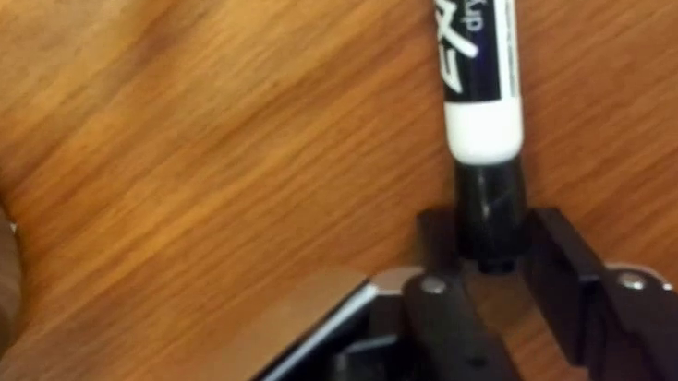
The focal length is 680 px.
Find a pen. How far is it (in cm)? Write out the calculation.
Location: (480, 211)
Opposite edges: (438, 60), (517, 55)
Span in pixels = √((517 − 438)² + (60 − 55)²) = 79 px
True span ≈ 1.8 cm
Depth = focal length × true span ÷ span in pixels = 680 × 1.8 ÷ 79 = 15.5 cm
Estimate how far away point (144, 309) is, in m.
0.188
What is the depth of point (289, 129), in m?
0.172
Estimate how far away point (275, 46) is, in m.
0.167
